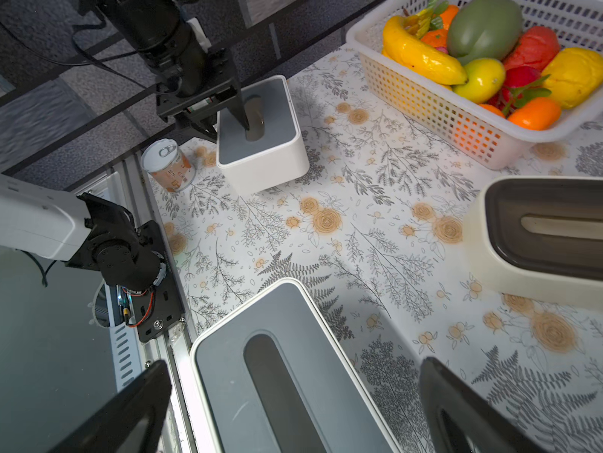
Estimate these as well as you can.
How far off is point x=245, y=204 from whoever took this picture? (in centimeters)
45 centimeters

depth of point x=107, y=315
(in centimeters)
40 centimeters

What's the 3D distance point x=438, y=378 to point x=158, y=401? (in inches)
4 inches

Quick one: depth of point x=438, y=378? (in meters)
0.08 meters

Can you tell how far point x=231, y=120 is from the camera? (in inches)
15 inches

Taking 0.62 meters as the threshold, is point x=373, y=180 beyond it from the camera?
no

